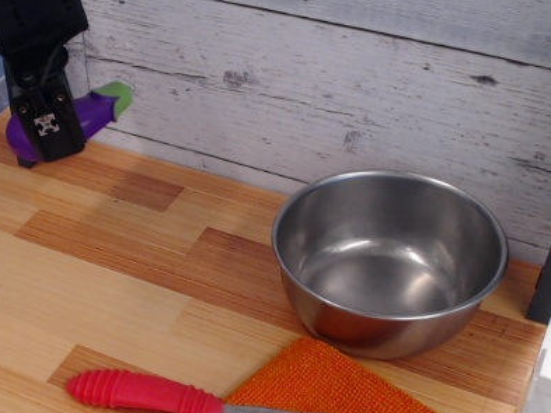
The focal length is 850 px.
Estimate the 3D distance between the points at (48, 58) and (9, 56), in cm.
2.3
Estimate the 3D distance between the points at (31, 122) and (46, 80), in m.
0.023
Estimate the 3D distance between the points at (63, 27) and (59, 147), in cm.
6.7
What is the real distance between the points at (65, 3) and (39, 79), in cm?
4.2
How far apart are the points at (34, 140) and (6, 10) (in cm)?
6.7
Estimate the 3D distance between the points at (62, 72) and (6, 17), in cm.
7.3
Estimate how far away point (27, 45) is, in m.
0.429
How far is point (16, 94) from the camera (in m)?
0.431
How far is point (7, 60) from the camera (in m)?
0.424
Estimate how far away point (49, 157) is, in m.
0.468
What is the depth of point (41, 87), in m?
0.409
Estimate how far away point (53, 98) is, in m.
0.432
